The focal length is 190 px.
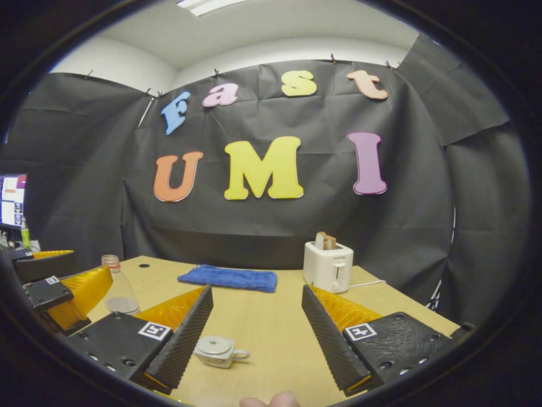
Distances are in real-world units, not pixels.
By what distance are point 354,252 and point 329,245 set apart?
0.768 feet

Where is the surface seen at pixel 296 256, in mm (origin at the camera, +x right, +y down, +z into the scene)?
(112, 263, 749)

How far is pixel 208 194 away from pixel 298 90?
0.80m

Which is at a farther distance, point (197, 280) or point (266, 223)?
point (266, 223)

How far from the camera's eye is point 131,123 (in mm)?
889

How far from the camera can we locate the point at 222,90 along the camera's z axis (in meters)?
0.91

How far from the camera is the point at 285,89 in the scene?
32.17 inches

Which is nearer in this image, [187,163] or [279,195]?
[279,195]

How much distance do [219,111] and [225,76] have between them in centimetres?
42.4

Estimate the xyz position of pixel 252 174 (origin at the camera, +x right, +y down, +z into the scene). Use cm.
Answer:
(-8.2, -14.9, 80.0)

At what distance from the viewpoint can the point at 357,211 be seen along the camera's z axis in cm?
68.7

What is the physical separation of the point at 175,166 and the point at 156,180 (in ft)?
0.50

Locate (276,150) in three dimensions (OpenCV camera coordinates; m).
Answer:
(0.029, -0.273, 0.782)

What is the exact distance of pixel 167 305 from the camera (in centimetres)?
9.3

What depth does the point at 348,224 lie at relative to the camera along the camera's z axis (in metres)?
0.70

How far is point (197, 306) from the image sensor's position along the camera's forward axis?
0.324 ft

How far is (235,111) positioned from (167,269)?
96.4 centimetres

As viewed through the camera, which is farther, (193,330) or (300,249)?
(300,249)

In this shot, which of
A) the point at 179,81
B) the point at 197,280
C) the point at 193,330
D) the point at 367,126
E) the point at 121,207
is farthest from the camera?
the point at 179,81

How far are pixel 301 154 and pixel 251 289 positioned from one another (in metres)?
0.64

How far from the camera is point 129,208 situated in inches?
33.23

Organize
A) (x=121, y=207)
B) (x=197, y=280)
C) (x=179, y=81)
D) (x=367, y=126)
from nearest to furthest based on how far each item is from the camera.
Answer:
(x=197, y=280), (x=367, y=126), (x=121, y=207), (x=179, y=81)

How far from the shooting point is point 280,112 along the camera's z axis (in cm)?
80.8
